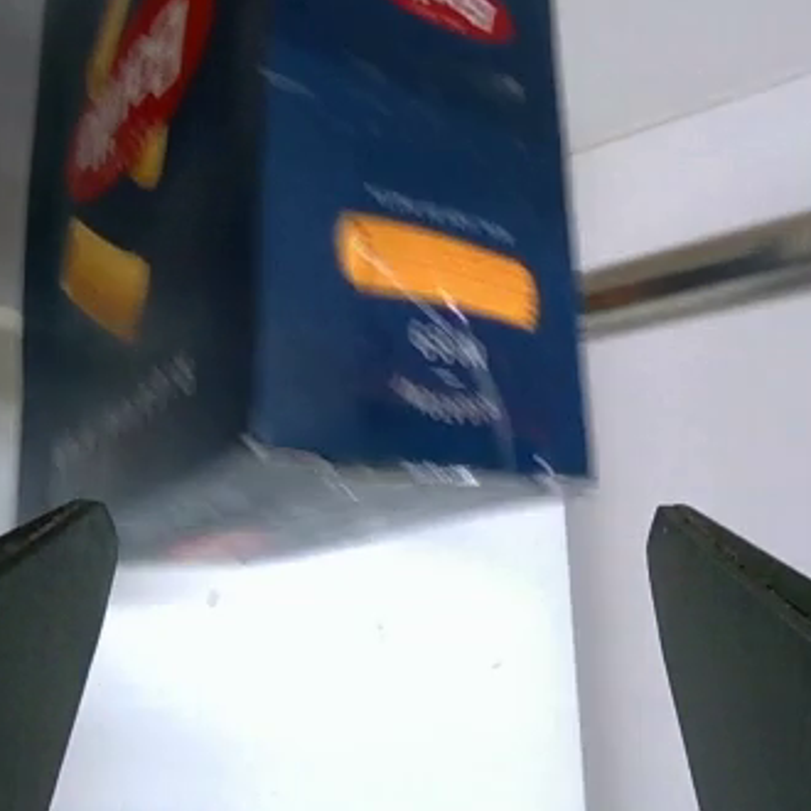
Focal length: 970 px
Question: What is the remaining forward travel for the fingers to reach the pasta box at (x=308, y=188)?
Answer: 5.1 cm

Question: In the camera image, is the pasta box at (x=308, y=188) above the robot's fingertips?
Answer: yes

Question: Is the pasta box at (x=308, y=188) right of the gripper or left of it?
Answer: left

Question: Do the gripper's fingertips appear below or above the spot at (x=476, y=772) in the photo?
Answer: above

